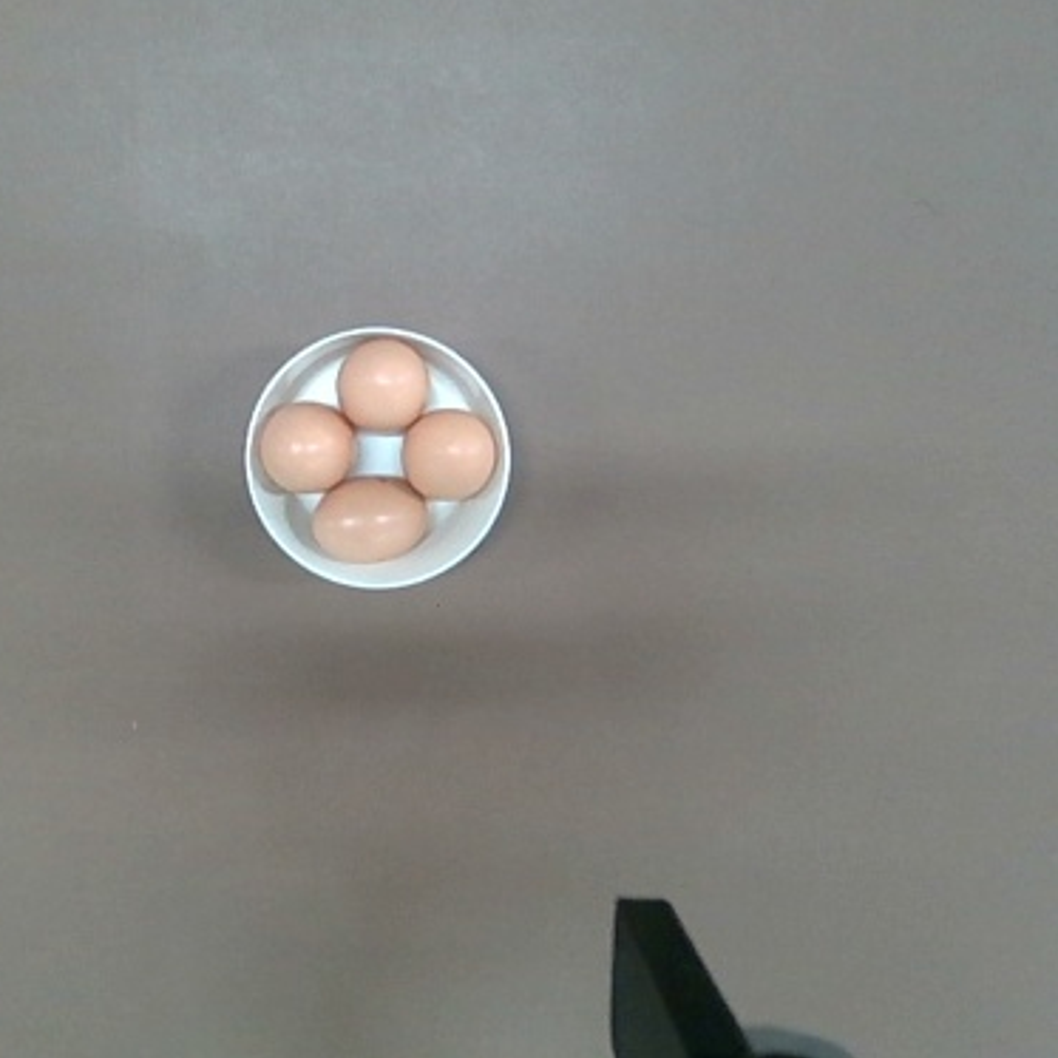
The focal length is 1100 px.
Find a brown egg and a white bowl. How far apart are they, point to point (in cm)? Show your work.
Brown egg: pixel (370, 523), depth: about 50.4 cm
White bowl: pixel (304, 381), depth: about 52.0 cm
Gap across the image: about 7.4 cm
Depth gap = 52.0 - 50.4 = 1.6 cm
Distance = sqrt(gap across the image^2 + depth gap^2) = sqrt(7.4^2 + 1.6^2) = 7.6 cm
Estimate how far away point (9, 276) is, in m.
0.530
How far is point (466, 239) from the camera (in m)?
0.519
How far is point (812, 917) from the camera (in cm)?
58.7
